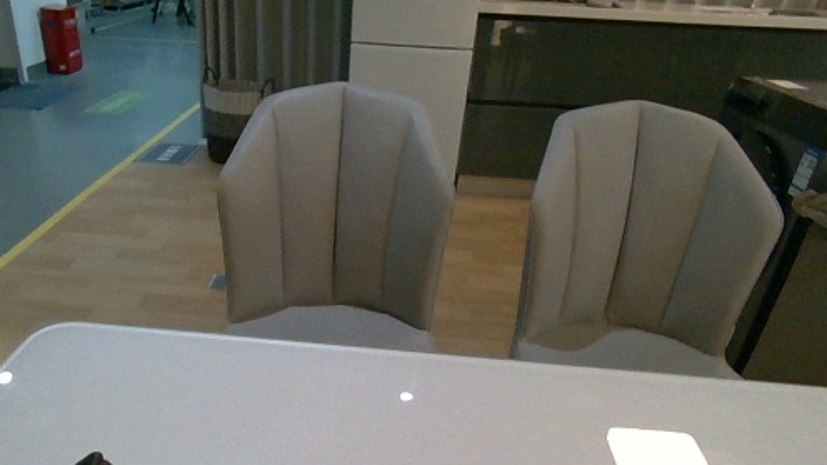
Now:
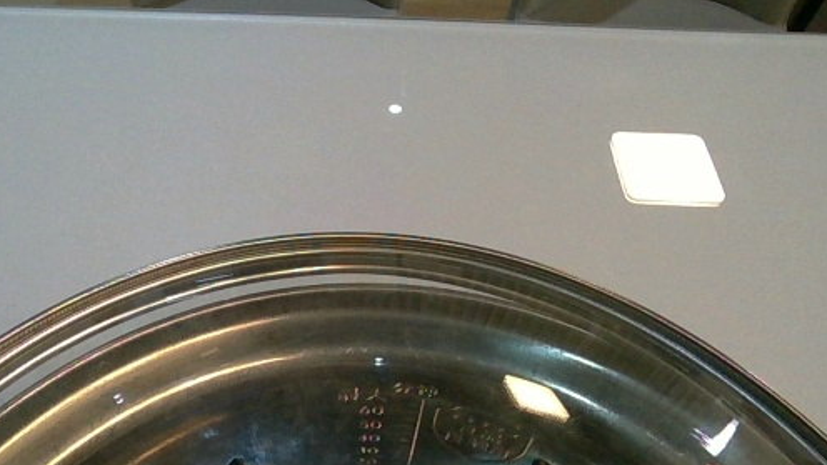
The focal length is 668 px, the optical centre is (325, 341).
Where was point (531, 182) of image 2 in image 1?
[542, 460]
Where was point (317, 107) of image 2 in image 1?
[403, 406]
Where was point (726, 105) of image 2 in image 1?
[663, 418]
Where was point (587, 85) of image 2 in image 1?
[574, 401]
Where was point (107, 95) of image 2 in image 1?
[267, 391]
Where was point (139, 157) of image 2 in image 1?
[292, 431]
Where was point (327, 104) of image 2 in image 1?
[409, 405]
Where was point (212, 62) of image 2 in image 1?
[332, 374]
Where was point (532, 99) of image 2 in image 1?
[539, 408]
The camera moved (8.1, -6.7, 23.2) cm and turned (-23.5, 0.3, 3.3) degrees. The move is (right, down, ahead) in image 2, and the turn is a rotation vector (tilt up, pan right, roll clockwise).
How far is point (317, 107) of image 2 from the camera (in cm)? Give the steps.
Same point in image 1: (403, 406)
Lens distortion: small
Without the rotation = (403, 406) rotated by (23.5, -0.3, -3.3) degrees = (399, 120)
Disparity in x = 399 - 317 = 82 px
Pixels from centre = 399 - 325 = 74 px
Depth = (focal length × move right - pixels from centre × move ahead) / disparity = (668 × 8.1 - 74 × 23.2) / 82 = (5410.8 - 1716.8) / 82 = 3694 / 82 = 45.0 cm
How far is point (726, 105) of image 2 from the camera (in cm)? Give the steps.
Same point in image 1: (663, 418)
Lens distortion: small
Without the rotation = (663, 418) rotated by (23.5, -0.3, -3.3) degrees = (669, 117)
Disparity in x = 669 - 726 = -57 px
Pixels from centre = 669 - 325 = 344 px
Depth = (focal length × move right - pixels from centre × move ahead) / disparity = (668 × 8.1 - 344 × 23.2) / (-57) = (5410.8 - 7980.8) / (-57) = -2570 / (-57) = 45.1 cm
